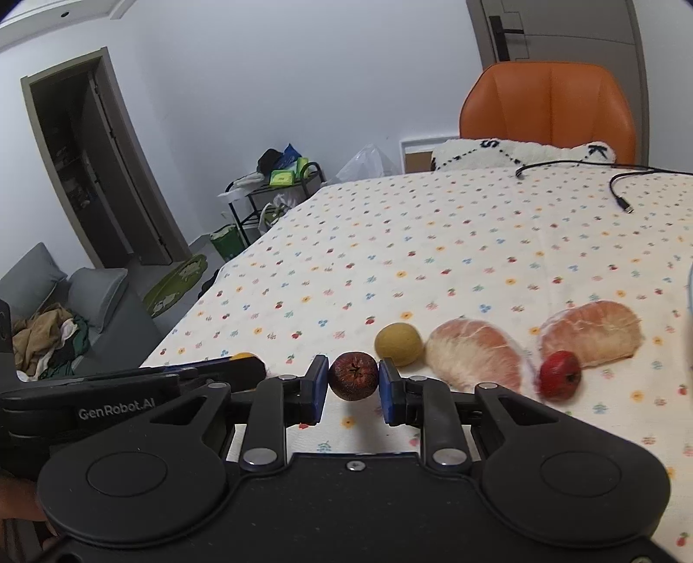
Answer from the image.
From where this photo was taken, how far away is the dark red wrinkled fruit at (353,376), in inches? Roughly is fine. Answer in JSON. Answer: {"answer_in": 5}
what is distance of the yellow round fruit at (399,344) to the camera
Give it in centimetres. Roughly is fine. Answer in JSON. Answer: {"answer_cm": 18}
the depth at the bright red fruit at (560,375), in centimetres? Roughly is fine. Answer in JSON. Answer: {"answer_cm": 13}
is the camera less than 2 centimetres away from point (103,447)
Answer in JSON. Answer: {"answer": false}
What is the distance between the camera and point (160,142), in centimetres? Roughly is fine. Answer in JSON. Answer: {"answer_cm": 208}
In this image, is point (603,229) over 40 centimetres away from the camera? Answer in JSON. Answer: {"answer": false}
